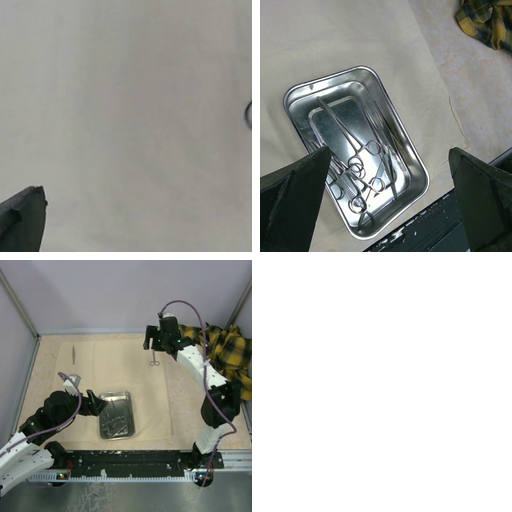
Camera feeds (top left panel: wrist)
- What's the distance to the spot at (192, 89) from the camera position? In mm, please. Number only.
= 350
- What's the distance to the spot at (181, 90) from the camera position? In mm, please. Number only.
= 353
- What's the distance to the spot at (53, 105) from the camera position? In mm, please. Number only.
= 394
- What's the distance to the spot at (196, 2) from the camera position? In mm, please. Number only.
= 353
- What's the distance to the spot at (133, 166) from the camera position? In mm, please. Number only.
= 363
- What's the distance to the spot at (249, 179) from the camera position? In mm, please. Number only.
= 329
